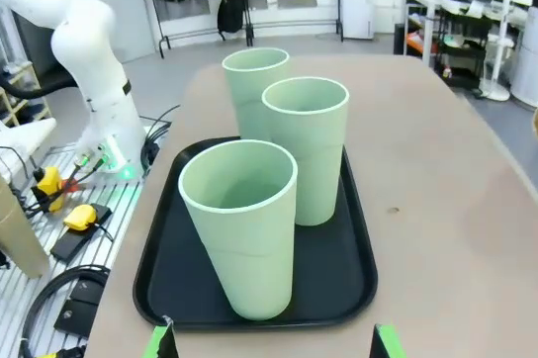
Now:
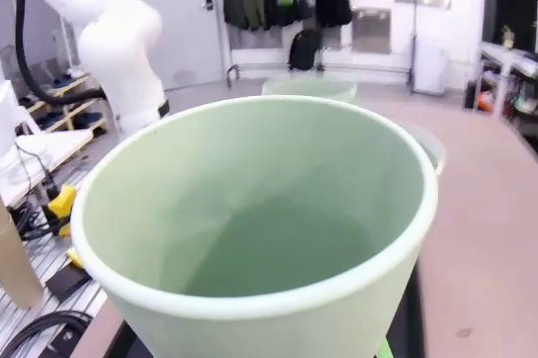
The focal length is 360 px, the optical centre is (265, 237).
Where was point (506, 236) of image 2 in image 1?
[418, 147]
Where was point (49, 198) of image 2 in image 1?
[36, 180]
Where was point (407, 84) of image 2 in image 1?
[337, 33]
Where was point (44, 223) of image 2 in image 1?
[34, 203]
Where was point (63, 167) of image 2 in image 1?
[35, 155]
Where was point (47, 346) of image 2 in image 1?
[67, 299]
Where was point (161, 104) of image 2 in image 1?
[124, 84]
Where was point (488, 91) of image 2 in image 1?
[415, 32]
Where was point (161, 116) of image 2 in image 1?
[125, 94]
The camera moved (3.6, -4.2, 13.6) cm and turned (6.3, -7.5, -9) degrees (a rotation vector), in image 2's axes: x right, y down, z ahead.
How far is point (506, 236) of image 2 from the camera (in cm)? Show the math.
Same point in image 1: (418, 147)
Lens distortion: too large to triangulate
Depth ≈ 37.3 cm
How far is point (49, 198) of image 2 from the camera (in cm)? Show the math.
Same point in image 1: (36, 180)
Lens distortion: too large to triangulate
Depth ≈ 64.5 cm
